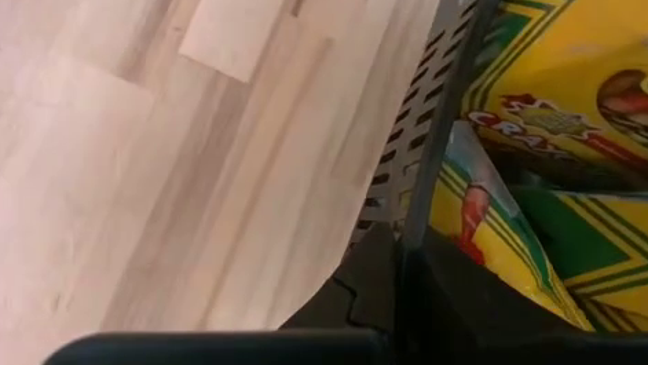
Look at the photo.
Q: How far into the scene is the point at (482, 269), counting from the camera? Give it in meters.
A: 0.077 meters or so.
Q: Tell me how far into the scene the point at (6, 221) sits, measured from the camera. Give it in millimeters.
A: Maybe 225 millimeters.
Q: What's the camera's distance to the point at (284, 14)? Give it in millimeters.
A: 269 millimeters or so.
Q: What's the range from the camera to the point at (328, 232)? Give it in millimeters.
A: The camera is 294 millimeters from the point at (328, 232).
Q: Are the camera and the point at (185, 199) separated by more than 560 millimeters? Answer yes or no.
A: No.
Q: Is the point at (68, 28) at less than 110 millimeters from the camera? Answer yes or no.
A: No.
